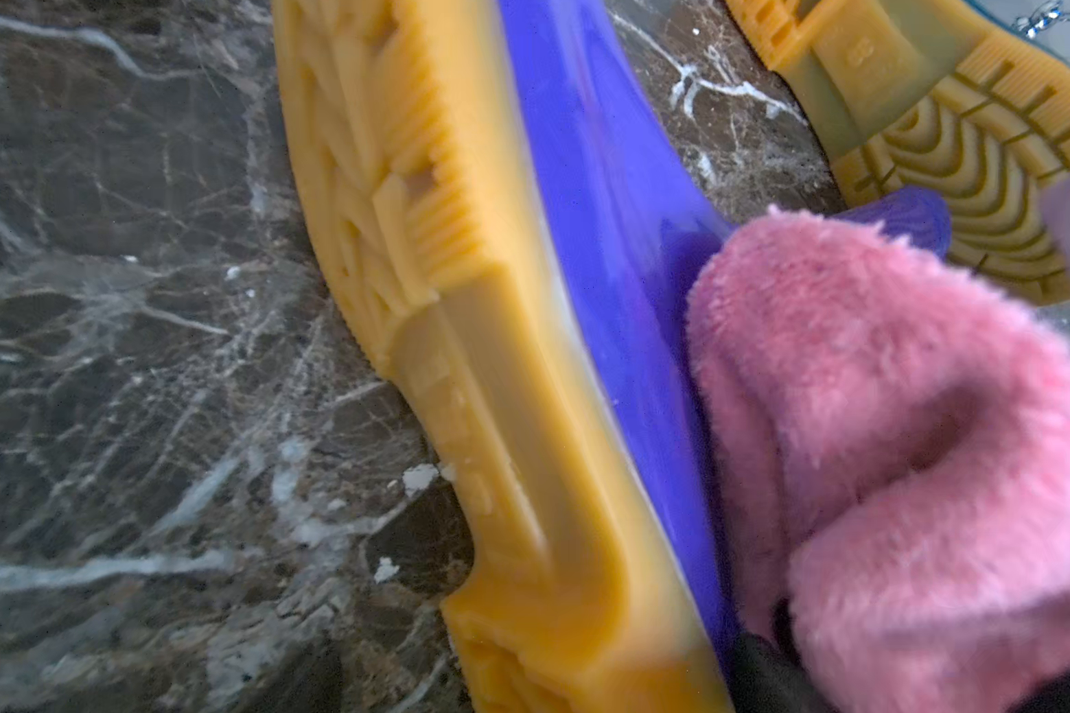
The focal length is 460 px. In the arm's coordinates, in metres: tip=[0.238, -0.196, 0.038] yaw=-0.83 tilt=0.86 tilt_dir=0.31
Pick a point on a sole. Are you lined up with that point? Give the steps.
Sole: at (942, 106)
Where the gripper would land if lowered vertically: (531, 662)
Gap right in the picture ~ 0.198 m
Gap up in the picture ~ 0.201 m
Picture right, in the arm's axes = (cos(yaw), sin(yaw)) = (cos(-0.83), sin(-0.83)) = (0.675, -0.738)
Picture up, in the arm's axes = (-sin(yaw), cos(yaw)) = (0.738, 0.675)
Move = gap right * picture right + gap up * picture up = 0.198 * (0.675, -0.738) + 0.201 * (0.738, 0.675) = (0.282, -0.010) m
New position = tip + move = (0.238, -0.196) + (0.282, -0.010) = (0.520, -0.206) m
Distance to move = sqrt(0.282**2 + (-0.010)**2) = 0.282 m
Lined up (within 0.02 m)? 0.282 >= 0.02, so no
